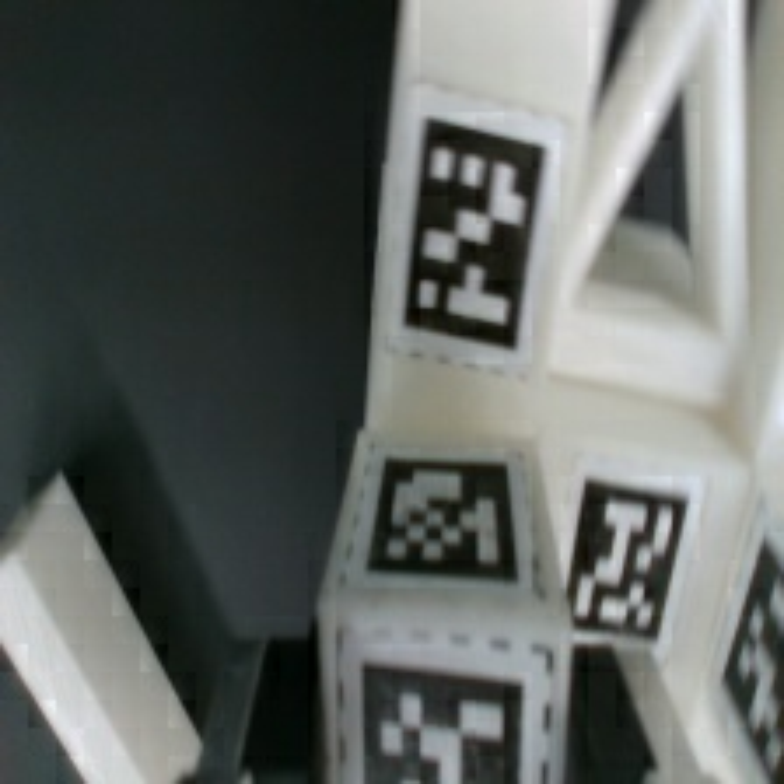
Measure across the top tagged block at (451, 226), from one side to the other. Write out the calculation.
Actual size ≈ 3.6 cm
Edge pixels: (386, 216), (548, 242)
Size in pixels = √((548 − 386)² + (242 − 216)²) = 164 px
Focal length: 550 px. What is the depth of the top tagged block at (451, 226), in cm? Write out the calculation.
Depth = focal length × actual size ÷ size in pixels = 550 × 3.6 ÷ 164 = 12.1 cm
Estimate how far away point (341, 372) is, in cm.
20.5
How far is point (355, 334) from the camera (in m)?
0.201
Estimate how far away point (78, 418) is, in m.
0.207
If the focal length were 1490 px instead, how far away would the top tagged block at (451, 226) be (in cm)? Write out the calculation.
Depth = focal length × actual size ÷ size in pixels = 1490 × 3.6 ÷ 164 = 32.7 cm
